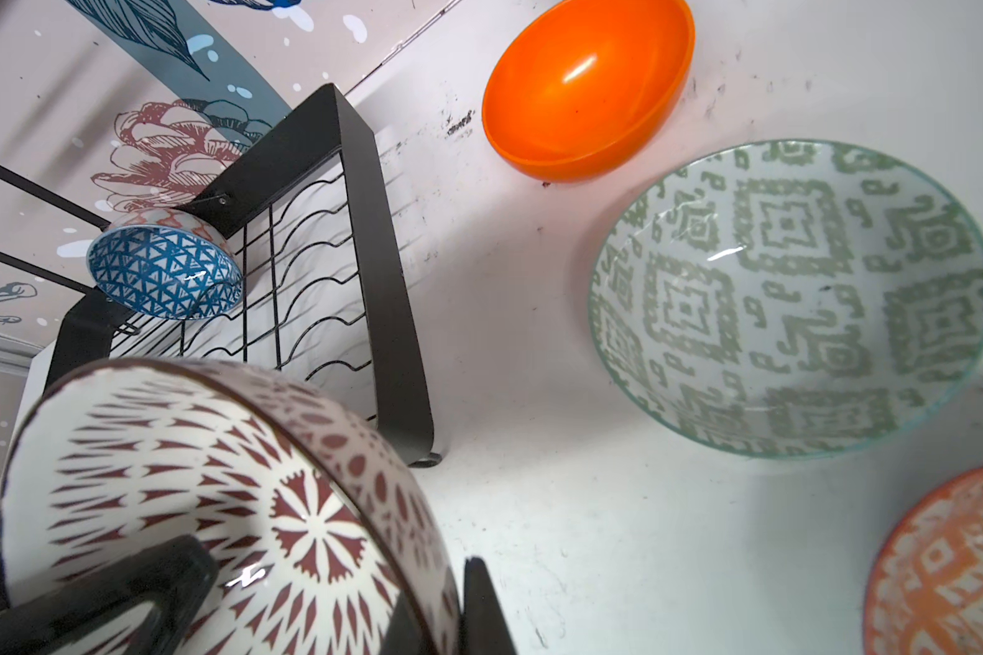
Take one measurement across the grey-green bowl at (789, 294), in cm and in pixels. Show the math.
Physical span ≈ 11.6 cm
Opposite edges: (792, 140), (792, 457)
Span in pixels = 457 - 140 = 317 px
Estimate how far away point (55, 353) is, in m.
0.449
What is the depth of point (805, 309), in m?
0.183
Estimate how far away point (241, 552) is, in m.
0.130
